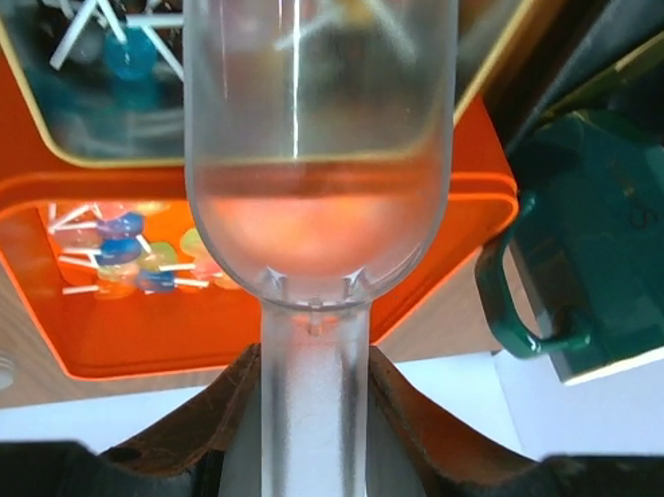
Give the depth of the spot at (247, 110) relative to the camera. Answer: 0.104 m
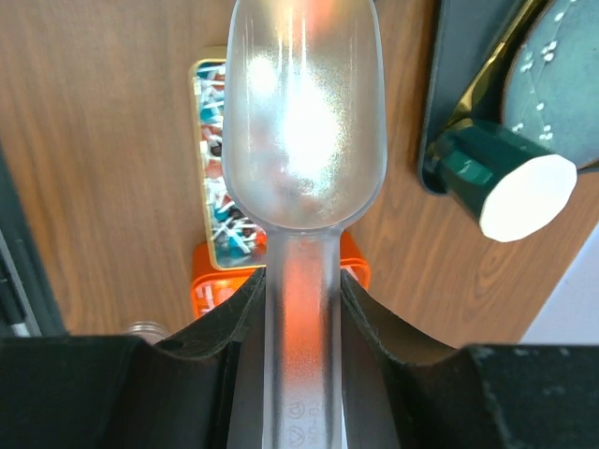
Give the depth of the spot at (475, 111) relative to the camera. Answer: 0.367 m
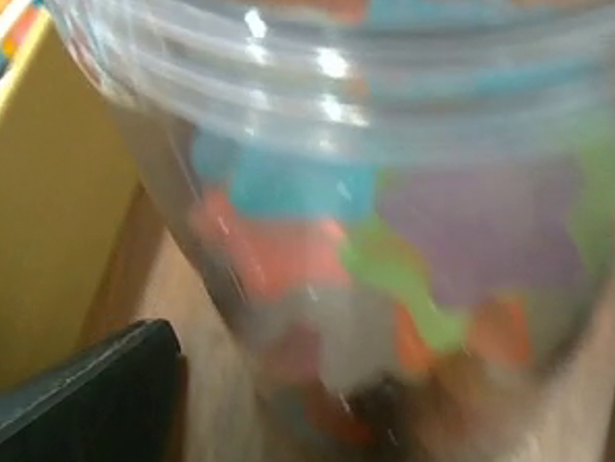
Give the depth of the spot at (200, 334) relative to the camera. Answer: 0.160 m
